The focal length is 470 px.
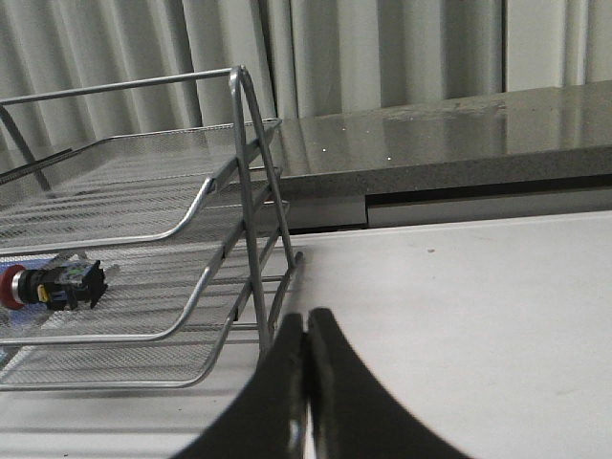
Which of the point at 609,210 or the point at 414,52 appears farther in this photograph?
the point at 414,52

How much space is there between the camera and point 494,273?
54.2cm

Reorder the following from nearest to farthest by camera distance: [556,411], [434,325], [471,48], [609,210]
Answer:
[556,411] < [434,325] < [609,210] < [471,48]

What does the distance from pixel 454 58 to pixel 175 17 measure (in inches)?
29.10

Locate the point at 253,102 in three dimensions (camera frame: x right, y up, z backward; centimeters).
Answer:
(-4.9, 11.5, -47.0)

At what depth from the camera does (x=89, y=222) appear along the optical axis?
0.416 metres

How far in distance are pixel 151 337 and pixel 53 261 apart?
148 mm

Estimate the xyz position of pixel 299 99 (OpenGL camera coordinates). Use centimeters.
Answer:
(-0.9, 32.4, -128.6)

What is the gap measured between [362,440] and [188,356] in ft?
1.333

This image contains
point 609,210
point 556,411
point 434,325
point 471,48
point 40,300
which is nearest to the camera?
point 556,411

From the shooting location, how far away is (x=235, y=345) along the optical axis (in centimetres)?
47.9

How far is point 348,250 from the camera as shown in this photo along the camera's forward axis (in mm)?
653

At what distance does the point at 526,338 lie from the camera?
43.0 cm

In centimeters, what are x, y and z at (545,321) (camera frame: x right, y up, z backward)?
(22.9, -9.8, -44.8)

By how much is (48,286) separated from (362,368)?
1.199 ft

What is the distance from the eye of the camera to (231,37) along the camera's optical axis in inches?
49.31

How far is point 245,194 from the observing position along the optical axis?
0.423m

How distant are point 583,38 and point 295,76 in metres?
0.695

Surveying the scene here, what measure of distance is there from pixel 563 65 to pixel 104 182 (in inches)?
43.49

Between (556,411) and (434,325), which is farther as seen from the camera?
(434,325)

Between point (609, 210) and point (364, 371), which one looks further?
point (609, 210)

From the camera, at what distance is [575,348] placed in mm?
409

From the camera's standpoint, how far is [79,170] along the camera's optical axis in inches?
23.42
